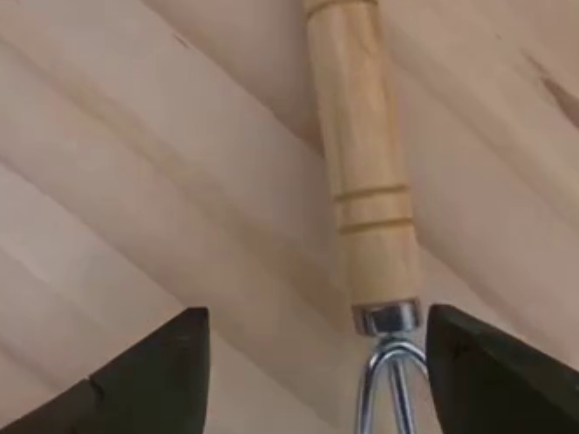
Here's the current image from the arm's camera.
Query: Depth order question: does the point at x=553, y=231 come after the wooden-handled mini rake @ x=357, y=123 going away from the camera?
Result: Yes
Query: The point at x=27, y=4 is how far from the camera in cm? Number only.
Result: 14.0
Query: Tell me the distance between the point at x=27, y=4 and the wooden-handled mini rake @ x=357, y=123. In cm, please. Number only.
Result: 8.8
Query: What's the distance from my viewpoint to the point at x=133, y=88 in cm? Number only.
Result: 14.2
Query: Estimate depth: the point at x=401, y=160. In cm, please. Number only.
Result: 12.7
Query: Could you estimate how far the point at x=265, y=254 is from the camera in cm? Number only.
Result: 14.5
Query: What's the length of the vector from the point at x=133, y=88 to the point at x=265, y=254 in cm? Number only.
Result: 5.3
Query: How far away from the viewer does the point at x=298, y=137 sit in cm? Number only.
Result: 14.5
